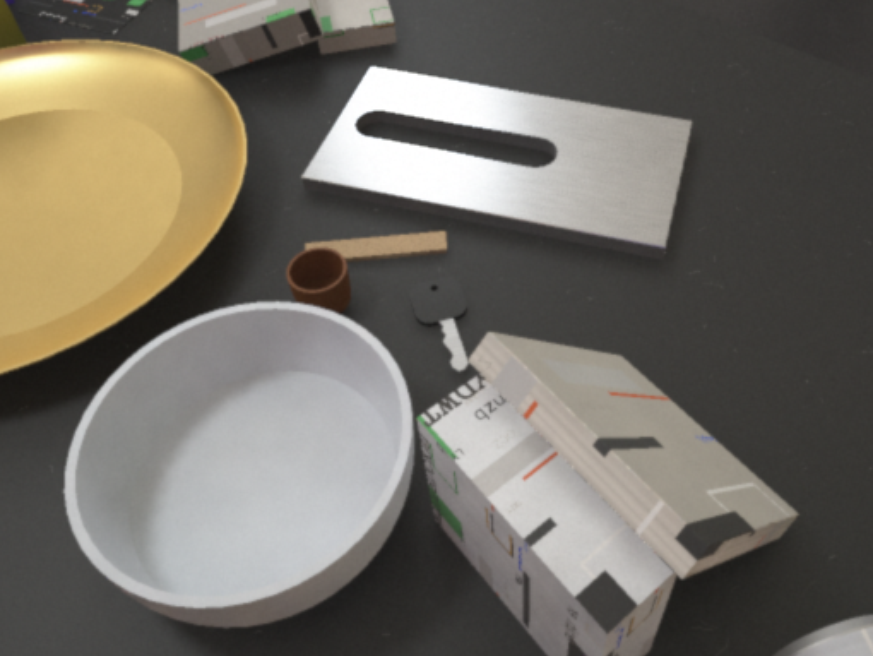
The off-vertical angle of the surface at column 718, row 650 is 90 deg.
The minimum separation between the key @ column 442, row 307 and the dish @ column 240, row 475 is 3.8 centimeters.
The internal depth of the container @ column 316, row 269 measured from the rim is 2.2 centimeters.
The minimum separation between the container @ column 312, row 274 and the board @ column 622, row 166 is 5.8 centimeters.
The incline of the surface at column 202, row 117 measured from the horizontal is 26 deg.
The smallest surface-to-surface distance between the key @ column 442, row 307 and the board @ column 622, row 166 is 4.5 centimeters.
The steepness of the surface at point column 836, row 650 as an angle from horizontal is 18 deg.
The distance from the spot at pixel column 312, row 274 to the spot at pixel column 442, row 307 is 7.3 centimeters.
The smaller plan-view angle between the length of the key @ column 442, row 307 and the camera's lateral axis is 75 deg.
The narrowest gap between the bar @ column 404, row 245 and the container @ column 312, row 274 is 1.0 centimeters.
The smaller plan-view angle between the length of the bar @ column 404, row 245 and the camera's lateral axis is 3 deg.
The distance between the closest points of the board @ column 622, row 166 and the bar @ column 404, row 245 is 1.4 centimeters.
